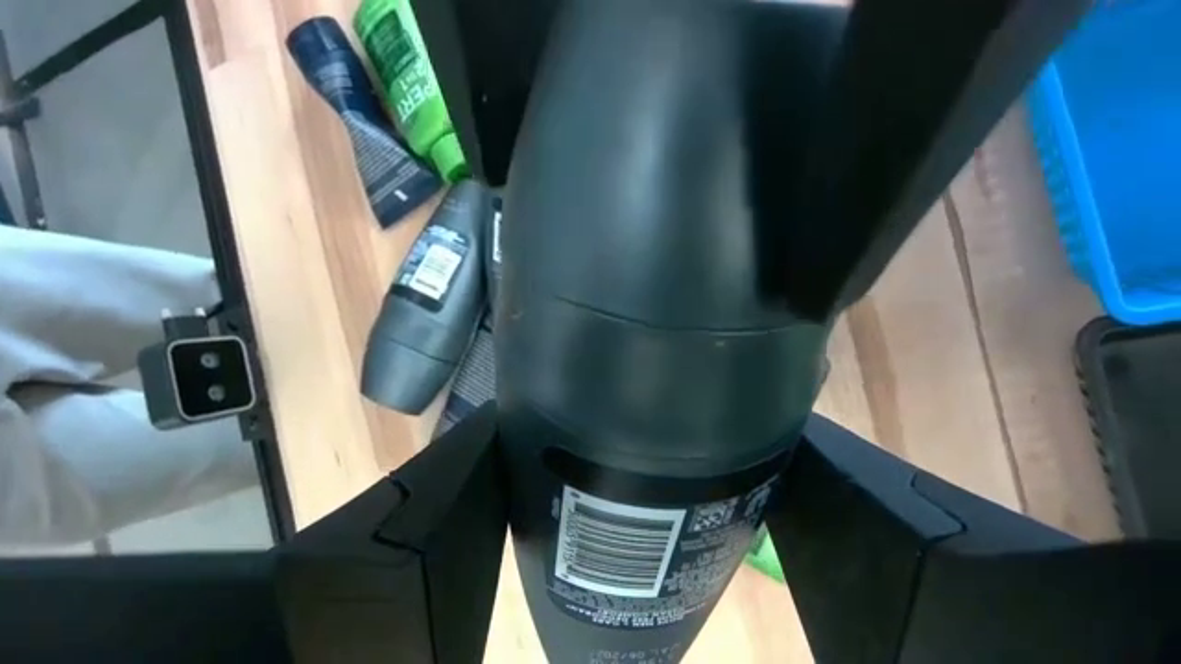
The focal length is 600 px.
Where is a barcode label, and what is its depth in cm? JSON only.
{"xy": [617, 537], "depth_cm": 7.8}
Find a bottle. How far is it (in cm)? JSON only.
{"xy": [408, 80], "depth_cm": 28.2}
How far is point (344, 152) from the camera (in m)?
0.330
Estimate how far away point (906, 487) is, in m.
0.070
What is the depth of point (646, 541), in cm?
7.8
